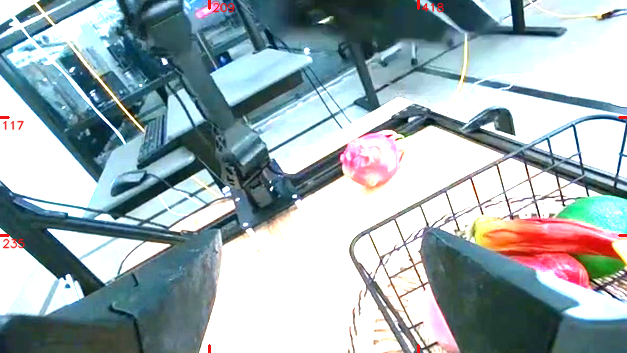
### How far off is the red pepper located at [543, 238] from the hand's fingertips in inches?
11.5 inches.

